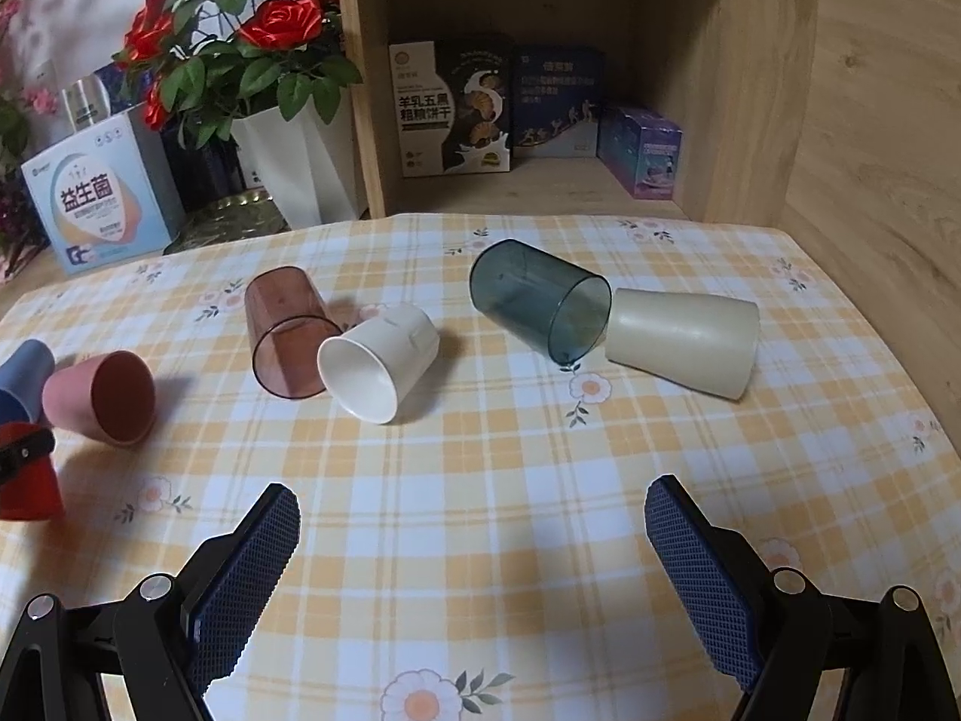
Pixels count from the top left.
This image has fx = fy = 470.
**Question:** What would you say the width of the white cup at (385,343) is in centimetres?
**Answer:** roughly 5.6 cm

**Question:** What is the longest measurement of the white cup at (385,343) in centimetres?
**Answer:** roughly 8.3 cm

**Question:** How far into the scene is the white cup at (385,343), counting from the camera in centimetres?
**Answer:** roughly 28.3 cm

**Question:** How far away does the beige cup at (699,343) sit from the point where this was shot in centimetres?
**Answer:** roughly 28.2 cm

